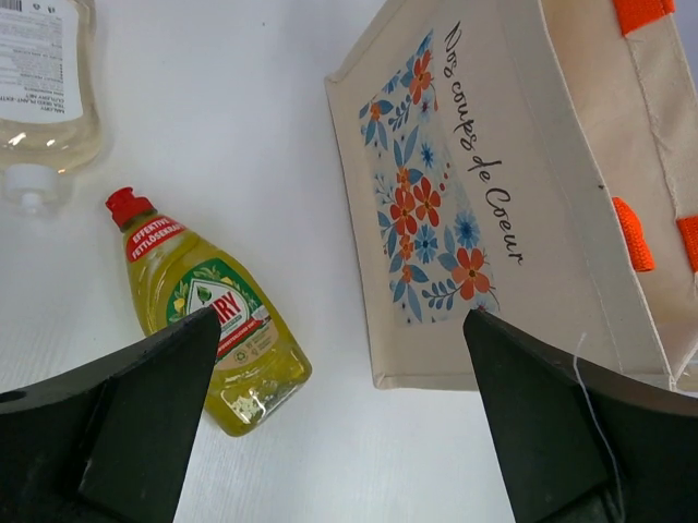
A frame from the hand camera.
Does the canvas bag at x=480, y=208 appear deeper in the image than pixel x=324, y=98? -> Nope
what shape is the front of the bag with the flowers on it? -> roughly rectangular
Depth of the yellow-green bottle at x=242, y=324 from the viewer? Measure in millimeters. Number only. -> 315
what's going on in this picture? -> a gripper's two dark fingers hang over a white surface with a yellow-green dish soap bottle, a clear bottle and a cream bag with a floral print.
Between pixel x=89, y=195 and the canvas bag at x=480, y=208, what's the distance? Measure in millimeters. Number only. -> 305
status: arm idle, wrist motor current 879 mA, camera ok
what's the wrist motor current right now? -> 879 mA
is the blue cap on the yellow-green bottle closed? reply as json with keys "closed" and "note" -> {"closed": true, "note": "the cap on the yellow-green bottle is red, not blue"}
